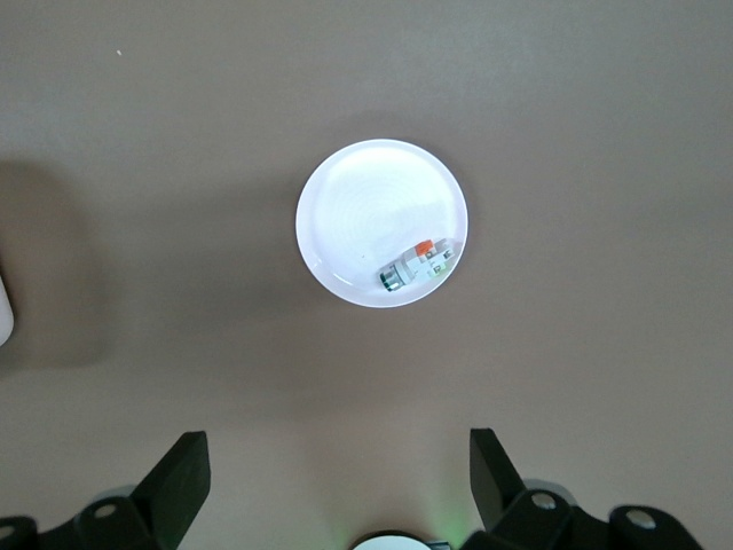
| depth to the pink plate near (x=356, y=195) | 46 centimetres. |
| vertical error from the tool axis to the pink plate near (x=356, y=195), wrist view | Up: 11 centimetres. |
